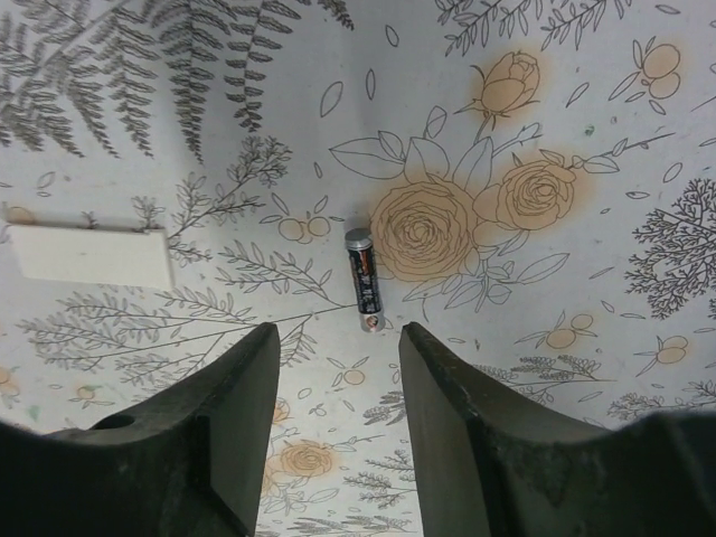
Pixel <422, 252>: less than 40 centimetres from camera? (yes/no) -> Yes.
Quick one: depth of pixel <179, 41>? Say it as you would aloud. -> Fifteen centimetres.
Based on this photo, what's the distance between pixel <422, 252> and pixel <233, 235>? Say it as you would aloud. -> Seven centimetres.
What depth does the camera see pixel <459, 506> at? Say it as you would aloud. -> Eight centimetres.
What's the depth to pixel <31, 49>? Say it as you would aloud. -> Fifteen centimetres.
